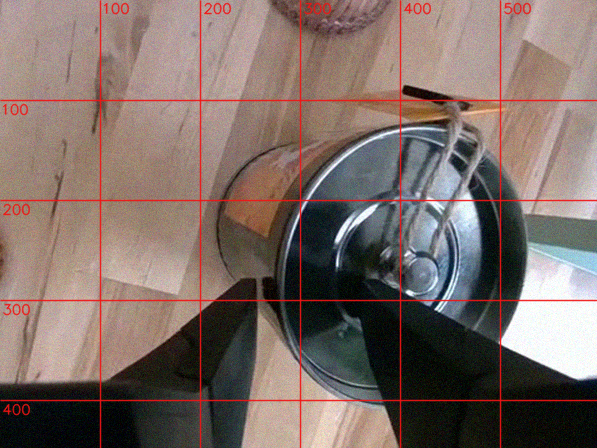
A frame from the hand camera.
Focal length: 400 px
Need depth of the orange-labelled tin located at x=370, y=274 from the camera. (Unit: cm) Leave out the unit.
10.5
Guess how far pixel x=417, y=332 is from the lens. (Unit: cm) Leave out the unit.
7.4
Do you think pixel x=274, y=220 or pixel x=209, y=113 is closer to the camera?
pixel x=274, y=220
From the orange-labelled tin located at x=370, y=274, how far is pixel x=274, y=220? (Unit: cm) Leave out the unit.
2.8
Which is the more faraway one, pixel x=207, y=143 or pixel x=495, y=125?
pixel x=495, y=125
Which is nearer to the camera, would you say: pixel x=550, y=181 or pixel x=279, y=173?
pixel x=279, y=173
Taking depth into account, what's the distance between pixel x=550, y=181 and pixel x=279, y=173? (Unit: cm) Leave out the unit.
17.0
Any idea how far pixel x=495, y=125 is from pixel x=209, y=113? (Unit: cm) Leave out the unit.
13.8
